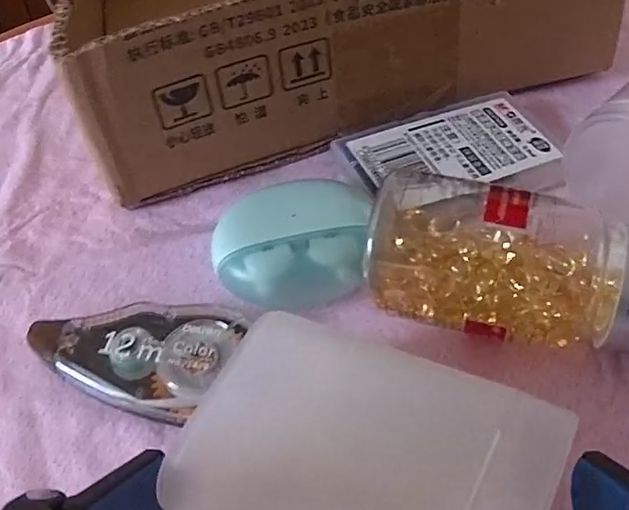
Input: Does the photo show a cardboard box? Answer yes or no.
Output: Yes
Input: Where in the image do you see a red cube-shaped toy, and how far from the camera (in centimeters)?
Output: This photo doesn't show any red cube-shaped toy.
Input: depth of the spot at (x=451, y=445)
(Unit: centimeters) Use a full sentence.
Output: Seen from the camera, the spot at (x=451, y=445) lies at a depth of 12.1 centimeters.
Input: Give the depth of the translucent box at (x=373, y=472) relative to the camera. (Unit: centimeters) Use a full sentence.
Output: From the viewpoint of this photo, the translucent box at (x=373, y=472) is 12.0 centimeters away.
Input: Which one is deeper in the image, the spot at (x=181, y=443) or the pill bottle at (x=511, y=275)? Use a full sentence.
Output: Comparing the spot at (x=181, y=443) and the pill bottle at (x=511, y=275), the more distant object is the pill bottle at (x=511, y=275).
